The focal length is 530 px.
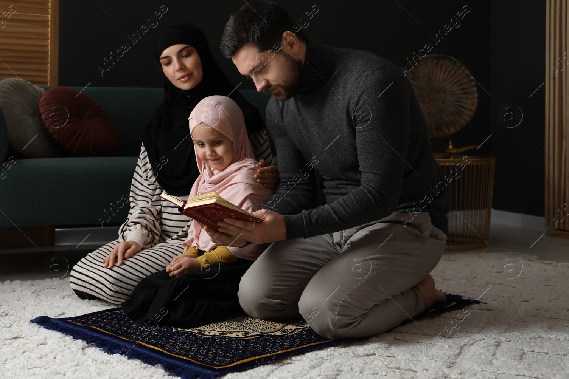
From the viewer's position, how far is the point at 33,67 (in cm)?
309

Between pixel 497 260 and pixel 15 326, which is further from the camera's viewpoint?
pixel 497 260

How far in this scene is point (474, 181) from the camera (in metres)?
3.08

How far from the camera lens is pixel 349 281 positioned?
1399 mm

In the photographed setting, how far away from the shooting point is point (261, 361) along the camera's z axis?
1256mm

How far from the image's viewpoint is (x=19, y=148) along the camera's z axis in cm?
236

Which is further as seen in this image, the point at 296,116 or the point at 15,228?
the point at 15,228

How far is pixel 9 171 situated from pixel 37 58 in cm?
128

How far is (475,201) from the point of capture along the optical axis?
122 inches

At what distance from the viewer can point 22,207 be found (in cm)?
209

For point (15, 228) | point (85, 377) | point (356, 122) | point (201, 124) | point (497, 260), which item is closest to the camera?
point (85, 377)

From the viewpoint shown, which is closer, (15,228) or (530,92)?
(15,228)

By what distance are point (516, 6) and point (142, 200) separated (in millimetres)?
3101

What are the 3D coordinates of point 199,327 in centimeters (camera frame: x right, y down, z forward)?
(-25, 40, 154)

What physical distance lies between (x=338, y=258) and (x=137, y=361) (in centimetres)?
59

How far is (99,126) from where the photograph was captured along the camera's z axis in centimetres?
265

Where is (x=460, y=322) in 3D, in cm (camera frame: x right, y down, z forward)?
(52, 39, 157)

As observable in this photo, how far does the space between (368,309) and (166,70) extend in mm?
1215

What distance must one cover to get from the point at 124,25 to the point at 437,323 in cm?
264

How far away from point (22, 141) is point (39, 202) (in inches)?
15.9

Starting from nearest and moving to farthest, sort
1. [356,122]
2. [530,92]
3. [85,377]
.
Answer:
[85,377] → [356,122] → [530,92]

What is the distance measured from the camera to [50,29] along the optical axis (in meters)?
3.10

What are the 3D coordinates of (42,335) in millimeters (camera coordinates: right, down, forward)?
(-657, 397, 1435)
